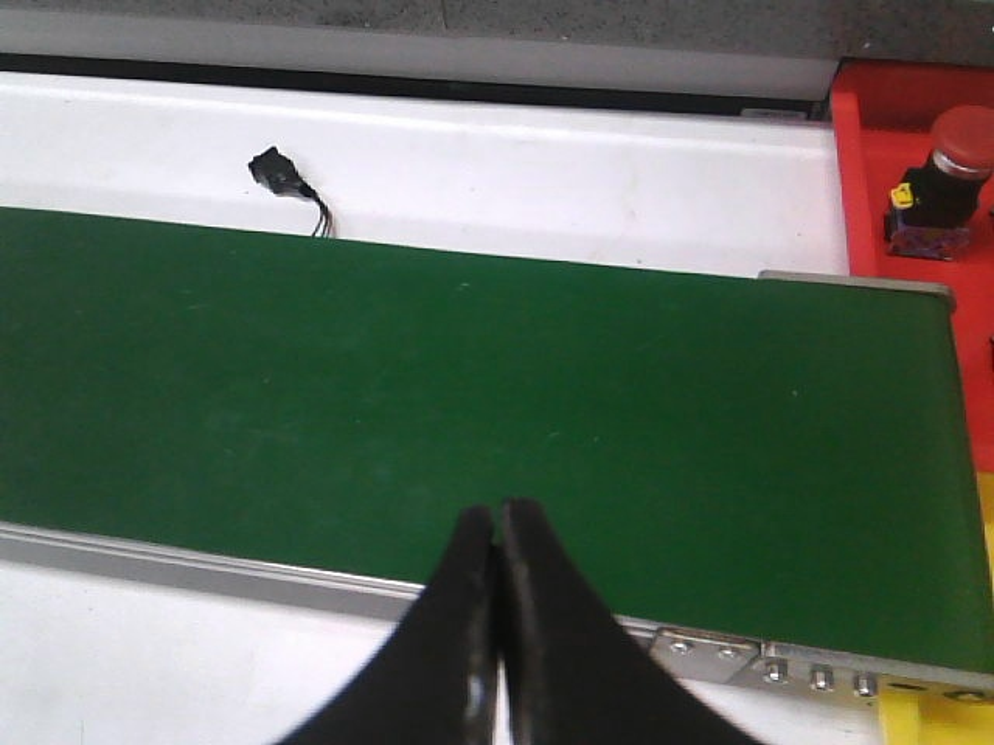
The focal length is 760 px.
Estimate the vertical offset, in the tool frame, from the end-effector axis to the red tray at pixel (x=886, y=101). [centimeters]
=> 5.3 up
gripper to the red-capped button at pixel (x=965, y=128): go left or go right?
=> right
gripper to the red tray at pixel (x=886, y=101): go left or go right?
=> right
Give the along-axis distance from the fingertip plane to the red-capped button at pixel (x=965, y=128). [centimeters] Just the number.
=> 26.3
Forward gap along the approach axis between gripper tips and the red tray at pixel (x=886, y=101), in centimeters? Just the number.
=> 35.8
